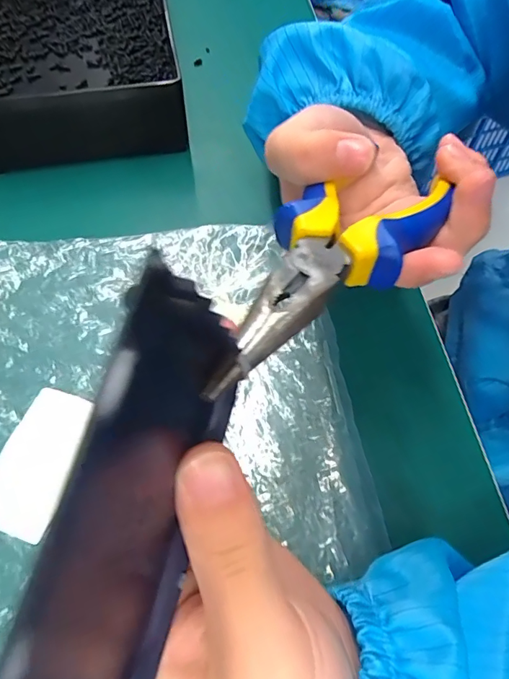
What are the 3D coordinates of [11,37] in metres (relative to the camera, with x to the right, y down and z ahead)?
(-0.218, -0.273, 0.400)

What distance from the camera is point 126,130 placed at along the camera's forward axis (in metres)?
0.320

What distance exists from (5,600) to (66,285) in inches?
6.67

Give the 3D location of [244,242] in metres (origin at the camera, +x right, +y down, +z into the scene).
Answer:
(-0.007, -0.065, 0.302)

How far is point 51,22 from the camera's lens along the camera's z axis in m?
0.408

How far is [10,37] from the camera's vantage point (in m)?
0.398

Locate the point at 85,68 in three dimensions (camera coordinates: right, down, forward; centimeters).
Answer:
(-14.4, -23.1, 38.0)

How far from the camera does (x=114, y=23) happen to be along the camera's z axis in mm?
406

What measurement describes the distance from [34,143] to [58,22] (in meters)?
0.179

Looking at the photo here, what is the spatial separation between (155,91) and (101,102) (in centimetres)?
3.6

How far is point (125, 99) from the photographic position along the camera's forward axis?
0.973 feet

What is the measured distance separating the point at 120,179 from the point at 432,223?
250mm

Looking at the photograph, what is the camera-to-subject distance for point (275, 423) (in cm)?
24.9

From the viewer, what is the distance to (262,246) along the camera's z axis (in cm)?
29.9

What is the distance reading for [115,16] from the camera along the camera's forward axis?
41.2 centimetres

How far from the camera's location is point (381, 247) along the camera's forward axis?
5.84 inches

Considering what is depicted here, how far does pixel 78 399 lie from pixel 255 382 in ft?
0.316

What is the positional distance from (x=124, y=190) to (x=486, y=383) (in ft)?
0.994
